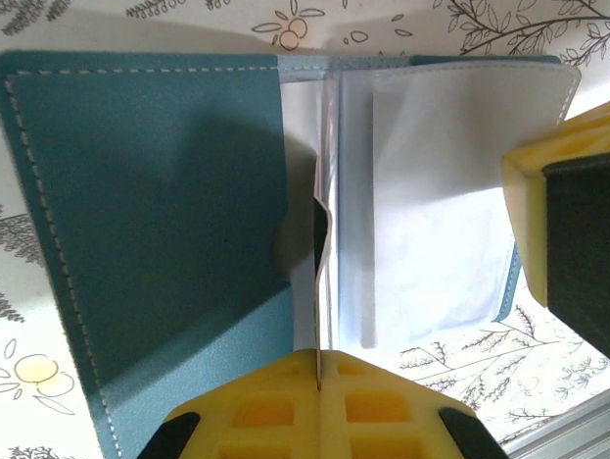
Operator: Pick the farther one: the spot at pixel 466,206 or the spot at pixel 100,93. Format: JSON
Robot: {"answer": "spot at pixel 466,206"}
